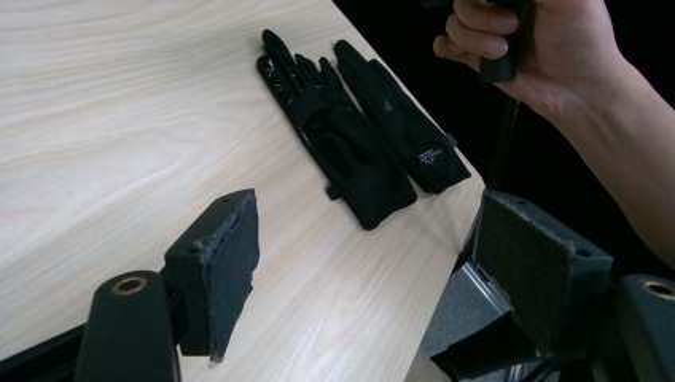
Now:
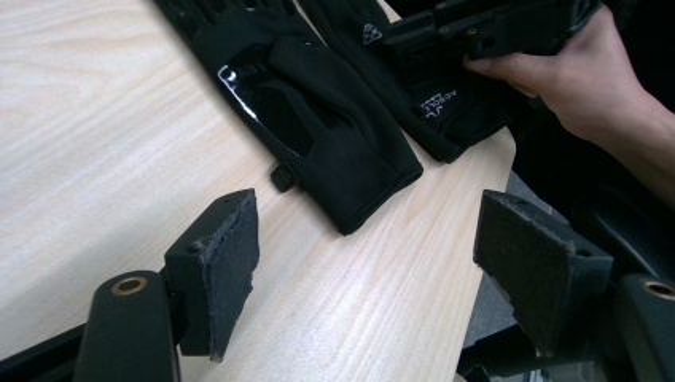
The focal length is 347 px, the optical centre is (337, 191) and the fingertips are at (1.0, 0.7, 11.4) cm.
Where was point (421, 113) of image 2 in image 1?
[419, 161]
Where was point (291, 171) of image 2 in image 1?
[338, 188]
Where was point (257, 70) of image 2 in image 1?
[320, 125]
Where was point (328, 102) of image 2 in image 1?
[361, 148]
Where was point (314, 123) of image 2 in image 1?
[353, 160]
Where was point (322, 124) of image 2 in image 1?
[357, 162]
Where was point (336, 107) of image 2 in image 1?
[366, 152]
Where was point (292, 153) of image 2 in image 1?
[339, 177]
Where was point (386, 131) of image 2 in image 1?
[395, 170]
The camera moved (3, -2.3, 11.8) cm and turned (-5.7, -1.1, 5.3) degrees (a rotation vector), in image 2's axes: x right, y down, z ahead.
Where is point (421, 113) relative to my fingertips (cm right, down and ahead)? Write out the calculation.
Same point in image 1: (419, 161)
Lens distortion: small
Corrected for the turn = (419, 161) rotated by (5.7, 1.1, -5.3) degrees = (423, 118)
Disparity in y = 118 - 113 = 5 px, too small to triangulate
Depth by eye ≈ 25.7 cm
Right of the camera = (x - centre x) * depth / focal length = (421 - 337) * 25.7 / 347 = 6.2 cm
Down from the camera = (y - centre y) * depth / focal length = (113 - 191) * 25.7 / 347 = -5.8 cm
Offset = (right, down, depth) - fingertips = (6.2, -5.8, 25.7) - (1.0, 0.7, 11.4) = (5.2, -6.5, 14.3) cm
Is that point where the fingertips would close? no
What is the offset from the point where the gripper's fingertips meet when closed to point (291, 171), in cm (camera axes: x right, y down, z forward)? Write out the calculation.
Same point in image 1: (338, 188)
Lens distortion: small
Corrected for the turn = (338, 188) rotated by (5.7, 1.1, -5.3) degrees = (343, 153)
Disparity in x = 343 - 291 = 52 px
Pixels from centre = 343 - 337 = 6 px
Depth = (focal length * move right - pixels from centre * move ahead) / disparity = (347 * 3 - 6 * 11.8) / 52 = (1041 - 70.8) / 52 = 970.2 / 52 = 18.7 cm
Right of the camera = (x - centre x) * depth / focal length = (291 - 337) * 18.7 / 347 = -2.5 cm
Down from the camera = (y - centre y) * depth / focal length = (171 - 191) * 18.7 / 347 = -1.1 cm
Offset = (right, down, depth) - fingertips = (-2.5, -1.1, 18.7) - (1.0, 0.7, 11.4) = (-3.5, -1.8, 7.3) cm
Is that point where the fingertips would close? no
